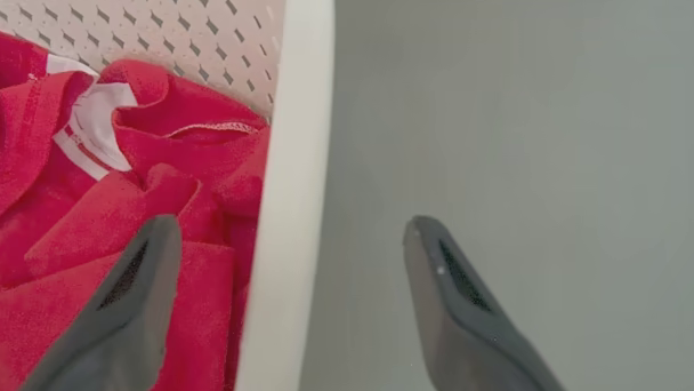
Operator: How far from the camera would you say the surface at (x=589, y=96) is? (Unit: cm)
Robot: 24.3
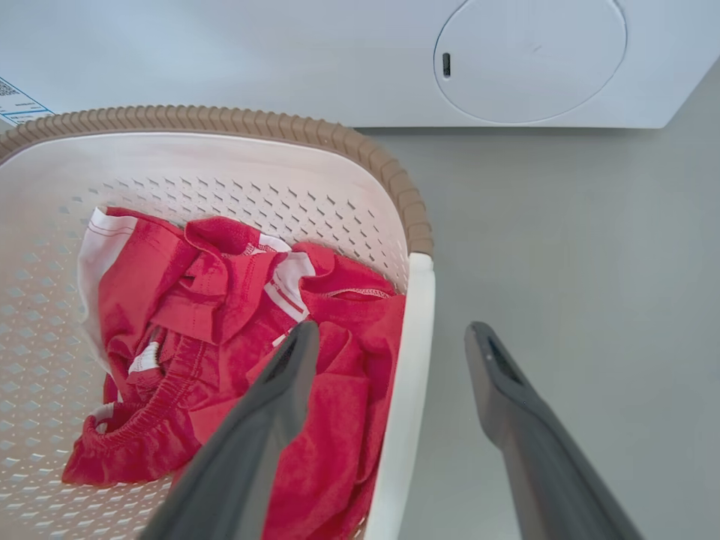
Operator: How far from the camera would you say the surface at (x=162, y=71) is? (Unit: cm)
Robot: 25.9
